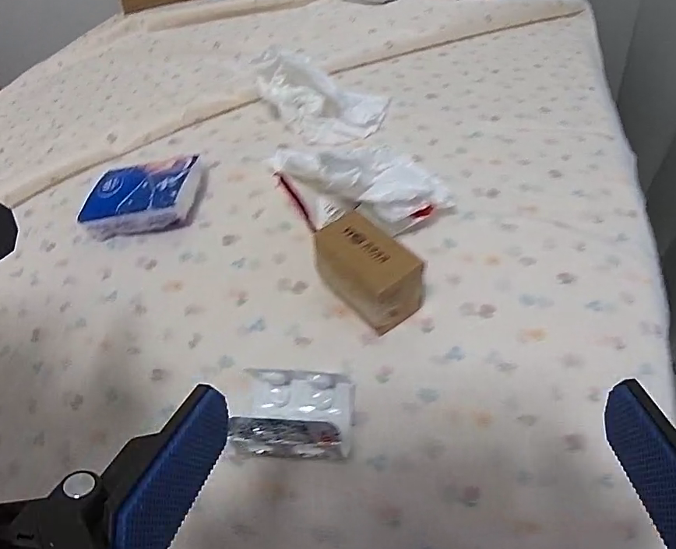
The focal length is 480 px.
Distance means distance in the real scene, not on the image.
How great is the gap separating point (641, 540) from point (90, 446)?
233 millimetres

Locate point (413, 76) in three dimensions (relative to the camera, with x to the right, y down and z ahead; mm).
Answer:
(61, -169, 381)

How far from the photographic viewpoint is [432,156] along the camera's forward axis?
11.85 inches

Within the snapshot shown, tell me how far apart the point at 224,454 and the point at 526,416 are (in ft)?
0.408

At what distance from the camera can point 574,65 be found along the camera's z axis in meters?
0.395

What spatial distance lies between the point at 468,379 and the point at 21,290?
265 millimetres

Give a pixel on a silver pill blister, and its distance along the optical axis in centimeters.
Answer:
(294, 416), 17.4 centimeters

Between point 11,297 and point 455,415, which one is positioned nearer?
point 455,415

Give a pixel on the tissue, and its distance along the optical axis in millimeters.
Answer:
(322,96), 315 millimeters

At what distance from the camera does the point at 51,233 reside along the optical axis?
28.7 cm

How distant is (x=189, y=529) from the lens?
0.533ft

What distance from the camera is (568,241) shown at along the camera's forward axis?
24.0cm

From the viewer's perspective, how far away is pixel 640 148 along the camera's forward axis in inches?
22.26

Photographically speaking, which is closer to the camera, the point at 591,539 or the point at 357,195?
the point at 591,539

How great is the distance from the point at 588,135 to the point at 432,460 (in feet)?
0.876

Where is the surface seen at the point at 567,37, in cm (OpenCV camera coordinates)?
(25.1, -26.8, 44.6)

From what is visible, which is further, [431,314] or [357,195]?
[357,195]

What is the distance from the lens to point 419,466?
17.3 centimetres

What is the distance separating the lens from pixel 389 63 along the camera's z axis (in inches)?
15.76
